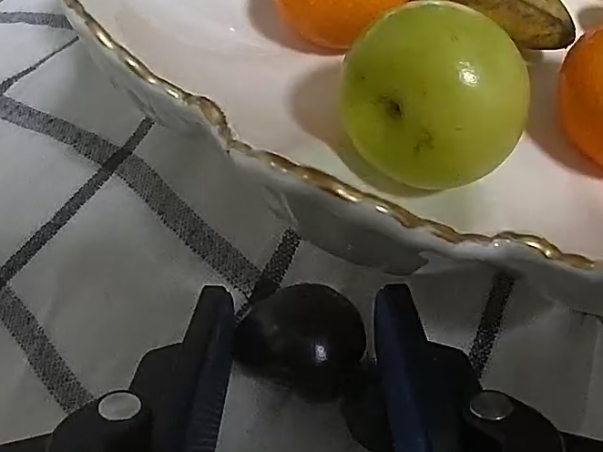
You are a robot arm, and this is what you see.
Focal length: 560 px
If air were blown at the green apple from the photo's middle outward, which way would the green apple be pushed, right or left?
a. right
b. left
a
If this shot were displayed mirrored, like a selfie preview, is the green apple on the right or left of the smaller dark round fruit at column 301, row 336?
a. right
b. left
b
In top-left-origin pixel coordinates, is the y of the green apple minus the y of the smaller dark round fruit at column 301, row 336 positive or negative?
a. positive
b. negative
b
